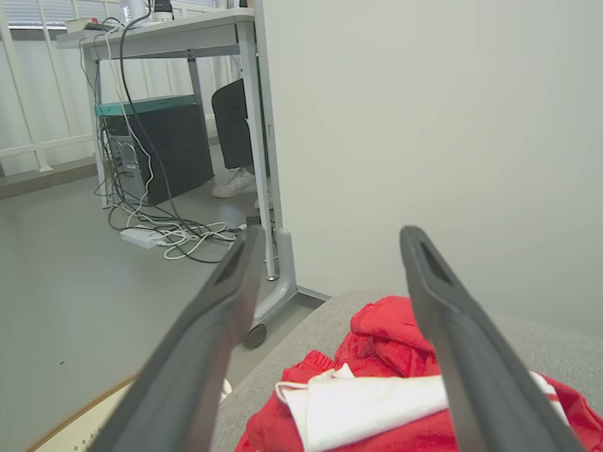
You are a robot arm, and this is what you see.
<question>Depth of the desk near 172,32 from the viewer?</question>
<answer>~112.5 cm</answer>
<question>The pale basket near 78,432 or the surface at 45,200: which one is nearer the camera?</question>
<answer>The pale basket near 78,432</answer>
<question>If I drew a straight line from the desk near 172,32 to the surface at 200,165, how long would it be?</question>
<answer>~104.6 cm</answer>
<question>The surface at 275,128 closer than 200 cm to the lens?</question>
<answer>Yes</answer>
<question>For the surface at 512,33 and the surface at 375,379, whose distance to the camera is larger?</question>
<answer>The surface at 512,33</answer>
